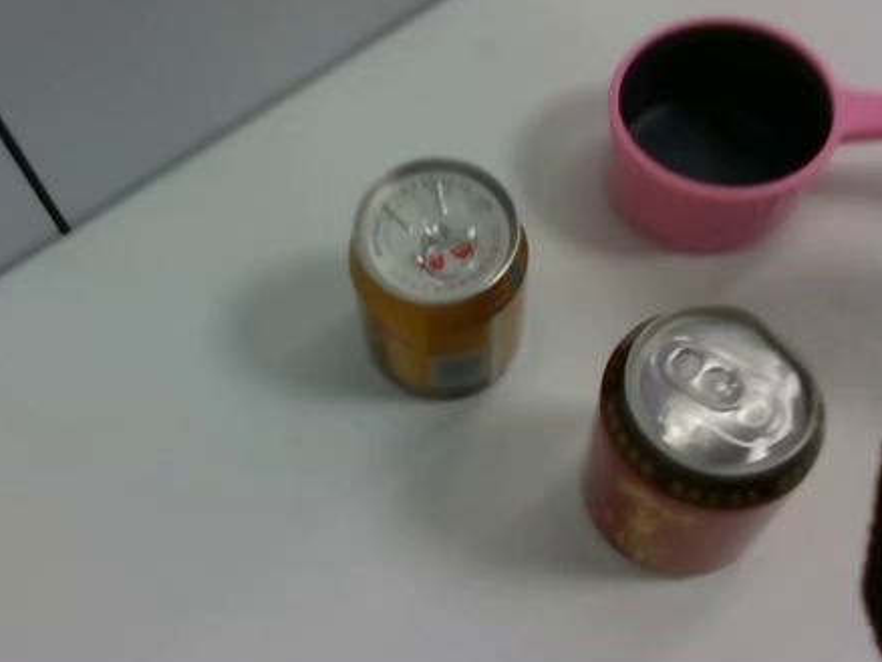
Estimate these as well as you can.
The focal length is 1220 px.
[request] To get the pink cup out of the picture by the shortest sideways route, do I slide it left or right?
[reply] Right.
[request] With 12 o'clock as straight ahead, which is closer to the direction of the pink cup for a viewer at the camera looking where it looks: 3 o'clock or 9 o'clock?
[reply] 3 o'clock.
